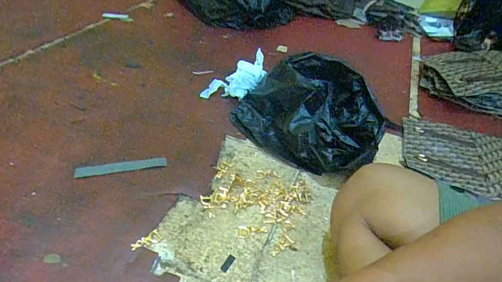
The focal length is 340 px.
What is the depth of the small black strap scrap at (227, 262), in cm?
49.7
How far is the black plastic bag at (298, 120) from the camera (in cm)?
69.8
